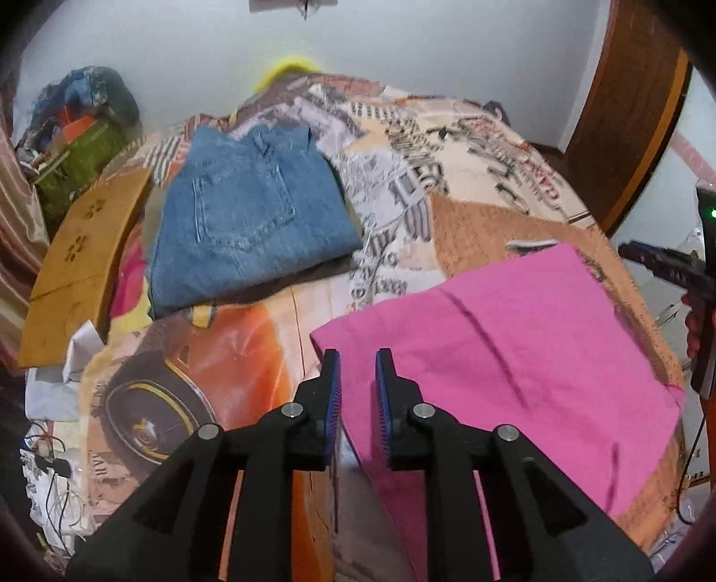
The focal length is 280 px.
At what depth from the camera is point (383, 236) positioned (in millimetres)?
309

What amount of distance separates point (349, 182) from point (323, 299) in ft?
0.806

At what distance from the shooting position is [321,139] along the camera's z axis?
1.501 feet

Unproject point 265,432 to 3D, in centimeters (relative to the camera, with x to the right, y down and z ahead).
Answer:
(-2.6, 3.9, 6.5)

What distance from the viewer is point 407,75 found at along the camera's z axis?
3.809 ft

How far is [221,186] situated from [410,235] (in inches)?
8.53

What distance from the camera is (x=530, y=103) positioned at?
1.323 m

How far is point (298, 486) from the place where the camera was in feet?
0.471

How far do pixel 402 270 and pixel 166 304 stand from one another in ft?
0.780

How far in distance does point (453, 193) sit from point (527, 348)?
23.7 cm

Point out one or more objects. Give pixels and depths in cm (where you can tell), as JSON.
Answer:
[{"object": "wooden board", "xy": [85, 264]}, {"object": "wooden door", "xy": [636, 112]}, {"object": "printed bedspread", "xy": [251, 358], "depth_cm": 20.9}, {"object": "pink pants", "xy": [515, 349], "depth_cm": 13.6}]

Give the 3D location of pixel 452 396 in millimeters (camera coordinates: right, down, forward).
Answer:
(50, 58, 135)

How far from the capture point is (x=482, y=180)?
0.335 m

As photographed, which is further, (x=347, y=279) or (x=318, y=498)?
(x=347, y=279)

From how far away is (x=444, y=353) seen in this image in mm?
150

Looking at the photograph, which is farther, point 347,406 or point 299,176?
point 299,176

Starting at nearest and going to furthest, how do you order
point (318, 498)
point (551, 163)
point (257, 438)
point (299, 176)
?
point (257, 438), point (318, 498), point (299, 176), point (551, 163)

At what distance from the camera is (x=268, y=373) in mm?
204
